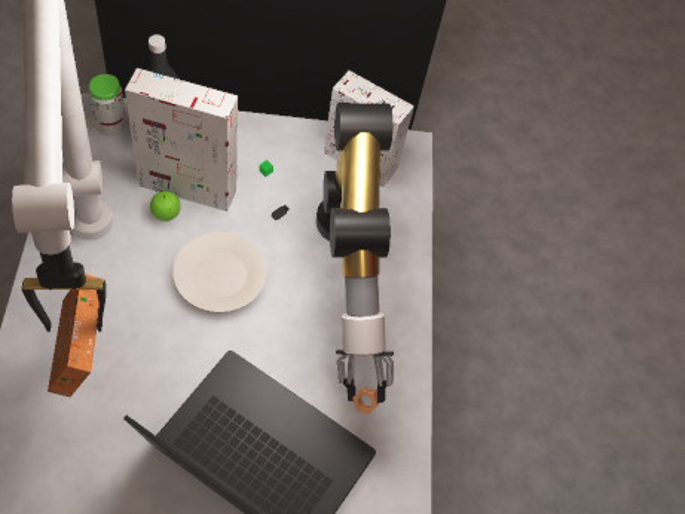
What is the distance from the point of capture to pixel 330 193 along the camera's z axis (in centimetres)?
169.3

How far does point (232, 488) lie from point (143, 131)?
2.212 feet

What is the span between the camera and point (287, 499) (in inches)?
59.58

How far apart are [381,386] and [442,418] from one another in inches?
32.84

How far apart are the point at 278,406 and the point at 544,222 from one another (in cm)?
132.3

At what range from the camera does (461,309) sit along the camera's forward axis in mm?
2463

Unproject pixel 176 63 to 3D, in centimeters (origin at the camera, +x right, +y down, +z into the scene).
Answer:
(-43.0, -50.1, 228.5)

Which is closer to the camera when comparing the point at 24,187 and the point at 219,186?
the point at 24,187

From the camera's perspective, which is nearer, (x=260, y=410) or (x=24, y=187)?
(x=24, y=187)

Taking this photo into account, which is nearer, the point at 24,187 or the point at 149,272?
the point at 24,187

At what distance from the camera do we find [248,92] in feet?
7.765

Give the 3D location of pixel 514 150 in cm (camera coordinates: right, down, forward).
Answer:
(53.6, -33.1, 278.0)

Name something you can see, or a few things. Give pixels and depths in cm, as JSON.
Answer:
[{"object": "jar", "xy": [107, 104], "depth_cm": 179.6}, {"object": "box", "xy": [183, 138], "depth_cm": 165.1}, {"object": "plate", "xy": [220, 271], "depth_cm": 174.0}]

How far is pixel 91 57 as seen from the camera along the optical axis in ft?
9.166

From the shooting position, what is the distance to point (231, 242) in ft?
5.792

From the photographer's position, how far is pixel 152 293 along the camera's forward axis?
5.585ft

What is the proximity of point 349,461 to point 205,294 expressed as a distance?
423 mm

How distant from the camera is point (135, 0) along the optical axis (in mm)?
2112
